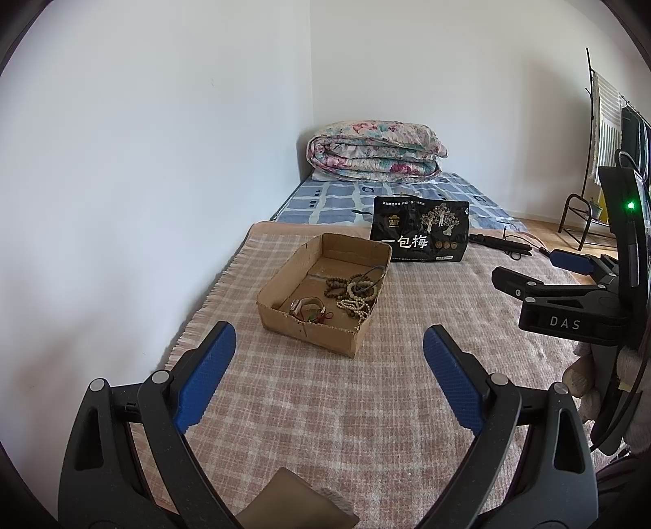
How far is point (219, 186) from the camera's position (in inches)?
20.95

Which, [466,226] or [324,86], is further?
[324,86]

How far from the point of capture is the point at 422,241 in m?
0.551

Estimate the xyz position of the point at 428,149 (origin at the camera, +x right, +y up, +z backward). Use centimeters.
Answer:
(52.2, 54.6, -112.8)

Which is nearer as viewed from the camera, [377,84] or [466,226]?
[466,226]

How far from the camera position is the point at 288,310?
43.3cm

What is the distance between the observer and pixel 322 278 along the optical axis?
1.699 ft

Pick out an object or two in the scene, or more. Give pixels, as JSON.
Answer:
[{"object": "cardboard tray", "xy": [281, 303]}]

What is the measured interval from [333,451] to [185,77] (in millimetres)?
636

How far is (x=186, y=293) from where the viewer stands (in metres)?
0.427

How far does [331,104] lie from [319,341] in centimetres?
162.7

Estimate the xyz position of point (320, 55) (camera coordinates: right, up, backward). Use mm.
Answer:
(-45, 1370, -1304)

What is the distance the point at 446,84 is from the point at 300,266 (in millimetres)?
1704

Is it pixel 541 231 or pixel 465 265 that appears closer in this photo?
pixel 465 265

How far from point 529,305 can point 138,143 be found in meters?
0.470

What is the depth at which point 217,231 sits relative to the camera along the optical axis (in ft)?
1.755

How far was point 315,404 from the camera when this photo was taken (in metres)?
0.287

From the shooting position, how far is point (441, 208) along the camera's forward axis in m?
0.523
